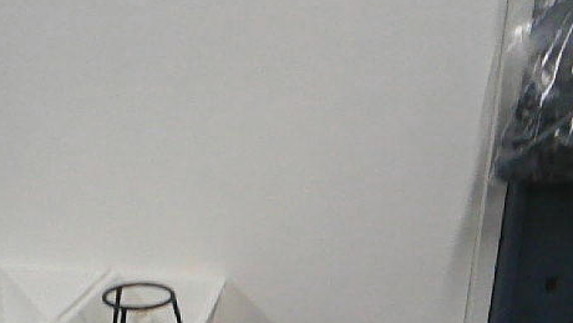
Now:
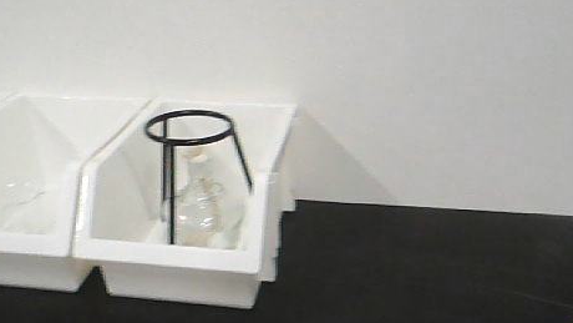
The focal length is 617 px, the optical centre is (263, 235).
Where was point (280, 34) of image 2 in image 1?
[212, 225]
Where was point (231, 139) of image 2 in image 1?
[171, 305]
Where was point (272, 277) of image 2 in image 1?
out of view
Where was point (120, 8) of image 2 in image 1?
[87, 201]
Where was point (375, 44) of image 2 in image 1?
[284, 235]
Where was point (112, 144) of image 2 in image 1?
[73, 307]
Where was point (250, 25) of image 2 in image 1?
[189, 218]
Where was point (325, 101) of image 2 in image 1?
[247, 276]
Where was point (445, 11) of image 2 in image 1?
[334, 214]
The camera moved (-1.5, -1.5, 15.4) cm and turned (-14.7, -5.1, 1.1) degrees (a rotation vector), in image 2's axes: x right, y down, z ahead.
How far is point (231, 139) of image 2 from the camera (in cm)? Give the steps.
Same point in image 1: (171, 305)
Lens distortion: small
Corrected for the turn = (171, 305) rotated by (14.7, 5.1, -1.1) degrees = (226, 147)
Parallax in y = 147 - 139 = 8 px, too small to triangulate
Depth by eye ~ 55.7 cm
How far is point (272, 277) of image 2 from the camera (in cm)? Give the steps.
Same point in image 1: out of view, so can't triangulate
Depth by eye ~ 55.3 cm
